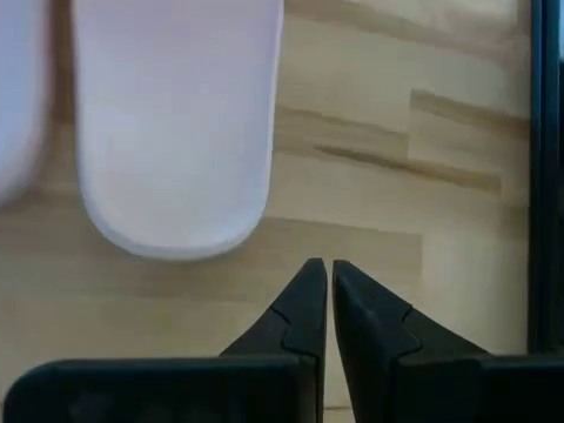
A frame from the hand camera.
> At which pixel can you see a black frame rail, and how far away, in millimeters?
(548, 165), 236 millimetres
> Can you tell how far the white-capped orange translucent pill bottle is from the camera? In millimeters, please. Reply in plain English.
I'd need a view that shows the white-capped orange translucent pill bottle, and this one doesn't.
